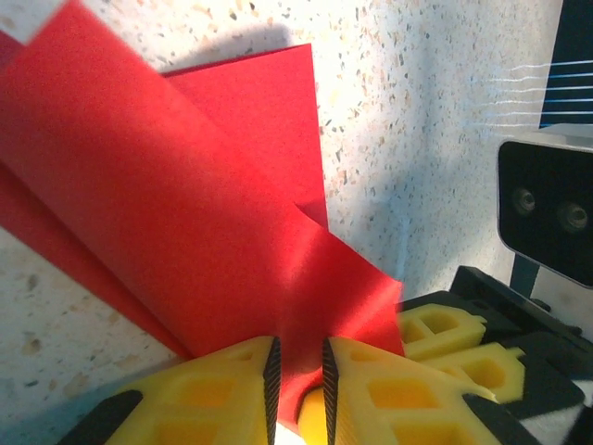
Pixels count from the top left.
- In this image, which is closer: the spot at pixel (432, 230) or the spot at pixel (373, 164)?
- the spot at pixel (373, 164)
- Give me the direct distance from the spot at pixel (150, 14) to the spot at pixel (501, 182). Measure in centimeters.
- about 11.9 centimetres
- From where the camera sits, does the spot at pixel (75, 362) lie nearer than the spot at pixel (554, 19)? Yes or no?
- yes
